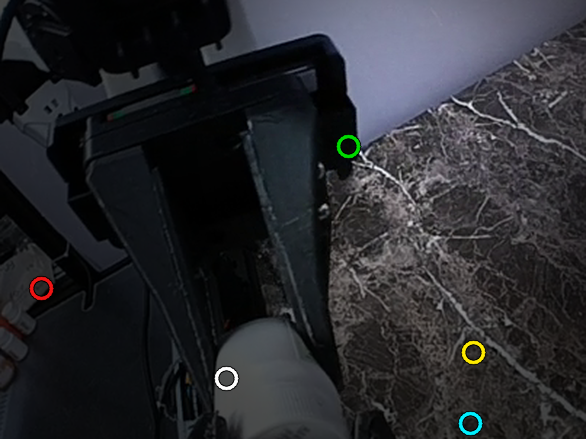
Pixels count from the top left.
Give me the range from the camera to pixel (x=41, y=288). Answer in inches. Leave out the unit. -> 33.0
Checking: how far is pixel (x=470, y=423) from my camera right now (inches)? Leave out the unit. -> 14.7
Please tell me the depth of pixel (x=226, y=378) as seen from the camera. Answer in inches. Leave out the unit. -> 4.2
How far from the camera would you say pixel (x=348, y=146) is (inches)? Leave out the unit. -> 7.1
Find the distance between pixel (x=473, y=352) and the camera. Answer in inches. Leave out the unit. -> 16.4
